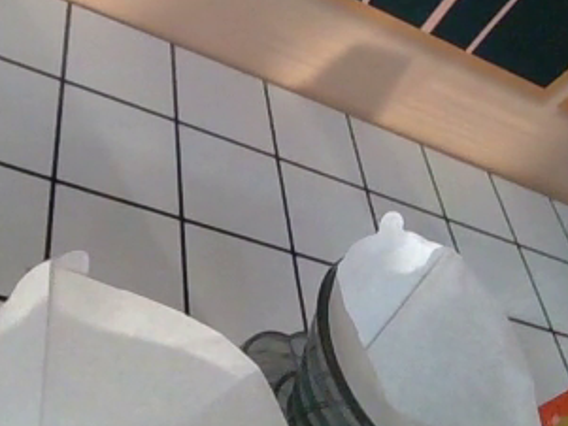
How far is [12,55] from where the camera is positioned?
531 mm

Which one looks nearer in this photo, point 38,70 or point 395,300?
point 395,300

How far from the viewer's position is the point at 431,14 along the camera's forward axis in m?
0.691

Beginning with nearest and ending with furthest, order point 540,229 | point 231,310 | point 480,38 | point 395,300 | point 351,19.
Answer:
1. point 395,300
2. point 231,310
3. point 351,19
4. point 480,38
5. point 540,229

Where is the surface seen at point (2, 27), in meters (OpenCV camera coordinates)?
(-0.215, -0.143, 0.542)

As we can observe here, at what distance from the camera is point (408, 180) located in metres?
0.758

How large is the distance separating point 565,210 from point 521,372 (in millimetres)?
626

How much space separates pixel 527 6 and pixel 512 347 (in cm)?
44.8

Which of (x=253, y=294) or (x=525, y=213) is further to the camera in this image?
(x=525, y=213)

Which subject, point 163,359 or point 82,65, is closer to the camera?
point 163,359

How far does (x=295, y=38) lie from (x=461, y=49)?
0.531 feet

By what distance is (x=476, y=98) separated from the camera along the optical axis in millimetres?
785

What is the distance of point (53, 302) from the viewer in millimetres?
226

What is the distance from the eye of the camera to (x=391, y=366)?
362 mm

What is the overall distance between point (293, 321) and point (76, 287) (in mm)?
337

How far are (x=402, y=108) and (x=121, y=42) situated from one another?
1.001 feet

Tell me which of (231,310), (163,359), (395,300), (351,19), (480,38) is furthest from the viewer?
(480,38)

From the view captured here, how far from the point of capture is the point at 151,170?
0.552 metres

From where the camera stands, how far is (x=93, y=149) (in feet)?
1.728

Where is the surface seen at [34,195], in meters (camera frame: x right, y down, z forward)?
(-0.163, -0.011, 0.472)

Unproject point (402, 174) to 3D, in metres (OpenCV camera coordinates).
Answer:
(0.114, -0.039, 0.761)

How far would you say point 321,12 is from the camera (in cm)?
66.7

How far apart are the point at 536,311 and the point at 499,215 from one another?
0.376 feet
